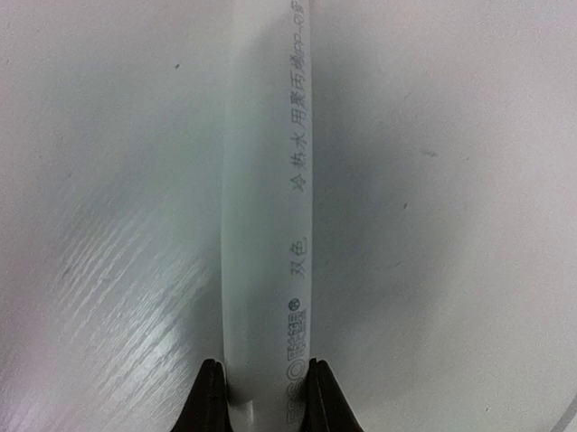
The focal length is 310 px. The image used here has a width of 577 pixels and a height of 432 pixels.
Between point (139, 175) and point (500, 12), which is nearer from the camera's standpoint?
point (139, 175)

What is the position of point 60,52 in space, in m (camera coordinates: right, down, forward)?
(-0.094, -0.068, 0.093)

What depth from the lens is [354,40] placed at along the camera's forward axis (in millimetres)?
108

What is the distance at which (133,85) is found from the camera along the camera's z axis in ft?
0.319

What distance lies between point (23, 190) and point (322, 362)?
0.413ft

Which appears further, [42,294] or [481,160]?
[481,160]

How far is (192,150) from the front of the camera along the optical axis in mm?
100

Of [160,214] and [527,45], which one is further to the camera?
[527,45]

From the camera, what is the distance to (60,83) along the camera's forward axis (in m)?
0.093

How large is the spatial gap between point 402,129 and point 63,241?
133 millimetres

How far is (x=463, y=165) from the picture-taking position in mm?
113

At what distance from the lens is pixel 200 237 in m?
0.100

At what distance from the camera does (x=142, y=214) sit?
98 mm

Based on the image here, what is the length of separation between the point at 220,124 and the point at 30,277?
9.6cm

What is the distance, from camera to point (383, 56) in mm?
109

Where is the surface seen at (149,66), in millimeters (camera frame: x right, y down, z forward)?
(-51, -55, 98)
